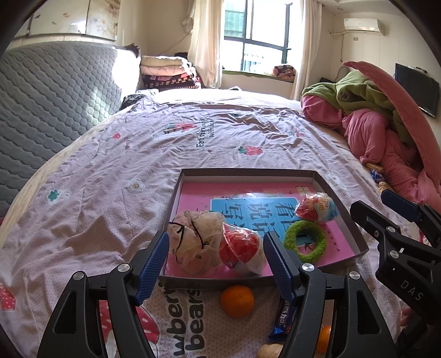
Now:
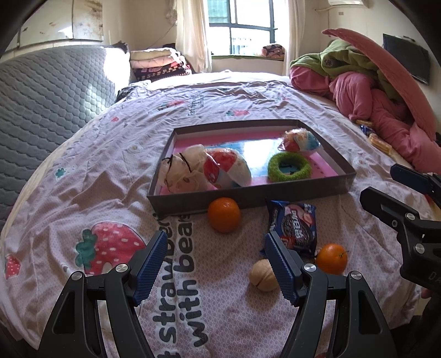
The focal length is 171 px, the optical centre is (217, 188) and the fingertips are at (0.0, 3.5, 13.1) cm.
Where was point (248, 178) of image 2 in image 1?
[265, 263]
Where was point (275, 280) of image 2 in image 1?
out of view
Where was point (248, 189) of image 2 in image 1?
[264, 278]
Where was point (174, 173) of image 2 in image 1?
[185, 249]
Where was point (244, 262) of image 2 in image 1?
[252, 342]
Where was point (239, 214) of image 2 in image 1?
[252, 303]
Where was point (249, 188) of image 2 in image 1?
[265, 277]
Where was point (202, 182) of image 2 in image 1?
[215, 260]
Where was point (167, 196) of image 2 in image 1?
[178, 278]
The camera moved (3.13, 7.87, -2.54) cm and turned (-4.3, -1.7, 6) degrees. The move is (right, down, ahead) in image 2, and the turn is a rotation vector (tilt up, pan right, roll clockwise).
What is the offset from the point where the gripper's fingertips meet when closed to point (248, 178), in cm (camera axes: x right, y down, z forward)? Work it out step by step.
In image 1: (265, 263)
Lens distortion: too large to triangulate
Estimated depth ≈ 20.6 cm
Right of the camera = (x - centre x) × depth / focal length = (248 - 217) × 20.6 / 171 = 3.7 cm
Down from the camera = (y - centre y) × depth / focal length = (178 - 188) × 20.6 / 171 = -1.2 cm
From the fingertips = (right, down, depth) - fingertips = (3.7, -1.2, 20.6) - (0.0, 3.5, 13.1) = (3.7, -4.7, 7.5) cm
Between the fingers? no
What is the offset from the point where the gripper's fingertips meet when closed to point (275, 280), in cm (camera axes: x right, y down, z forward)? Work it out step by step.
In image 1: out of view, so can't triangulate
Estimated depth ≈ 12.9 cm
Right of the camera ≈ 5.1 cm
Down from the camera ≈ 8.1 cm
From the fingertips = (right, down, depth) - fingertips = (5.1, 8.1, 12.9) - (0.0, 3.5, 13.1) = (5.1, 4.6, -0.2) cm
Between the fingers? no
